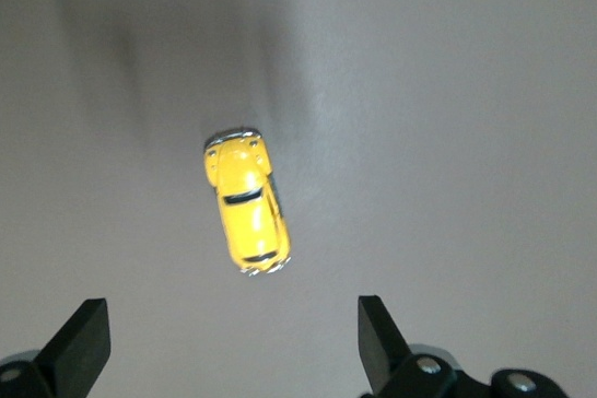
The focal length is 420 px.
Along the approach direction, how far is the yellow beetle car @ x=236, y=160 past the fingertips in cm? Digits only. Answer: 12.5
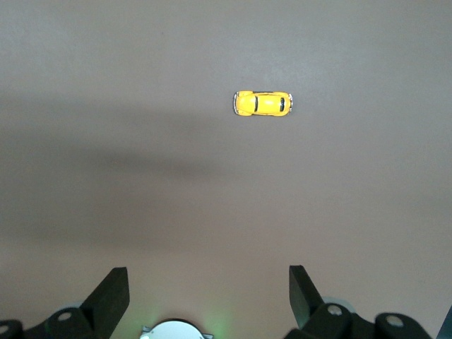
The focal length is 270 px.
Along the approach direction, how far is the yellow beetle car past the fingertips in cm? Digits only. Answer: 35.8
